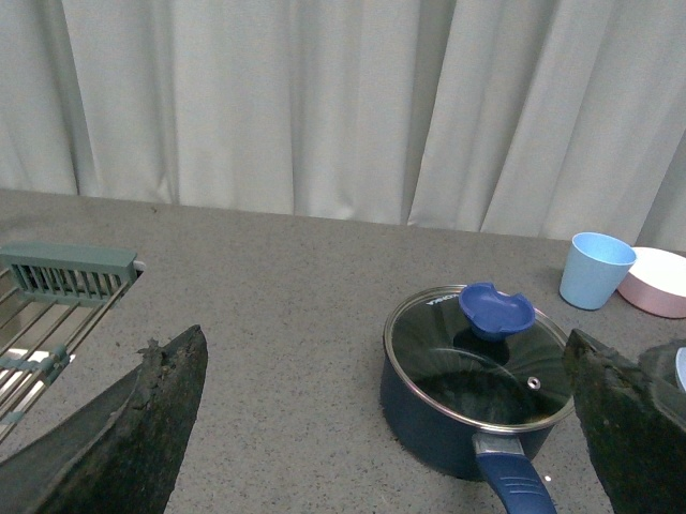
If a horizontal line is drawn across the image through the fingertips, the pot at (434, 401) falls below it.
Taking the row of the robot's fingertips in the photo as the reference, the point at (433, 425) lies below it.
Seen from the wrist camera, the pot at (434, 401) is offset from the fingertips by 0.060 metres to the right.
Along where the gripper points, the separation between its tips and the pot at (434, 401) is 0.149 metres.
